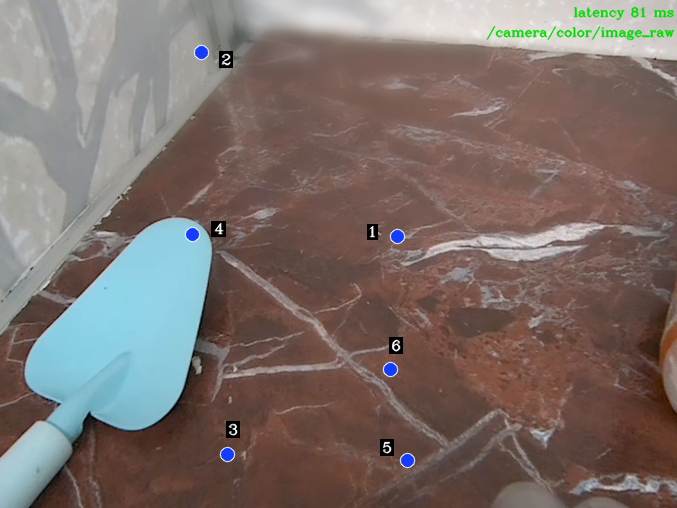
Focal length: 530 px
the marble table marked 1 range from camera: 0.27 metres
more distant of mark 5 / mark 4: Mark 4
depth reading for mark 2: 0.47 metres
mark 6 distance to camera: 0.22 metres
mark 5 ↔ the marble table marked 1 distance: 0.11 metres
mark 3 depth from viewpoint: 0.20 metres
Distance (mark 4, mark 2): 0.28 metres
